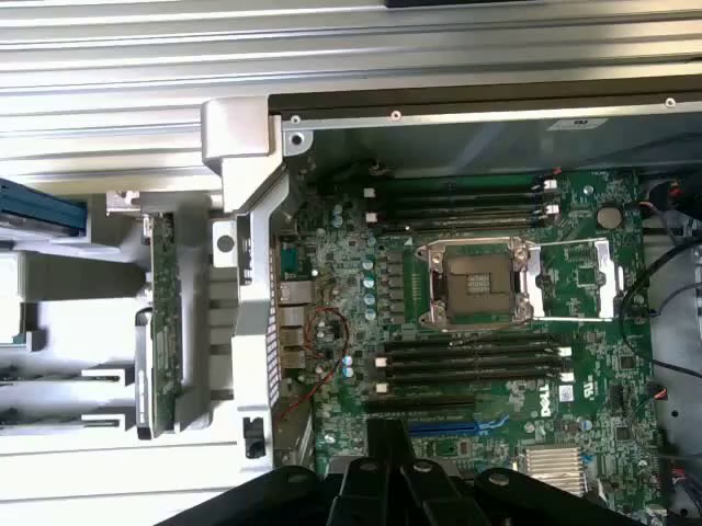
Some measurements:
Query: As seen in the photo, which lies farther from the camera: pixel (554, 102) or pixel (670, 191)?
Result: pixel (670, 191)
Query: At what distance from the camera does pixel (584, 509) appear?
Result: 8.8 centimetres
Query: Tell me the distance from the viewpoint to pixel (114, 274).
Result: 34.1 centimetres
